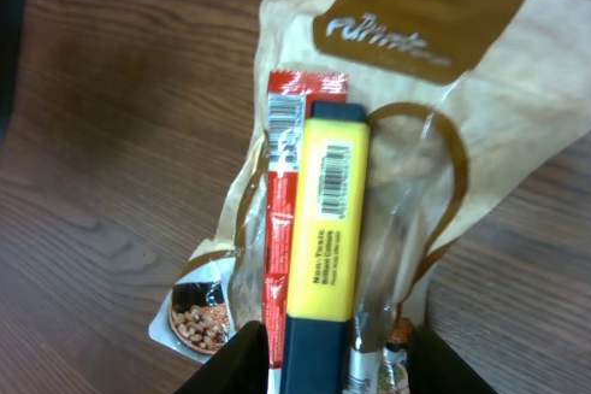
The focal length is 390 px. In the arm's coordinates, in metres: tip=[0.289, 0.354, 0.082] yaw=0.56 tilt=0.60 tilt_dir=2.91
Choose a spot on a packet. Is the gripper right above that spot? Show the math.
Packet: pixel (488, 68)
Going straight down, the gripper lands at: (422, 278)
Error right in the picture ≈ 0.028 m
Error up in the picture ≈ 0.080 m
Picture right, in the arm's axes = (cos(yaw), sin(yaw)) = (cos(0.56), sin(0.56)) = (0.847, 0.531)
Picture up, in the arm's axes = (-sin(yaw), cos(yaw)) = (-0.531, 0.847)
Move = error right × picture right + error up × picture up = 0.028 × (0.847, 0.531) + 0.080 × (-0.531, 0.847) = (-0.019, 0.083) m
Target = tip + move = (0.289, 0.354) + (-0.019, 0.083) = (0.270, 0.437) m
Length of the move = √((-0.019)² + 0.083²) = 0.085 m
Lined up (within 0.02 m)? 0.085 ≥ 0.02, so no
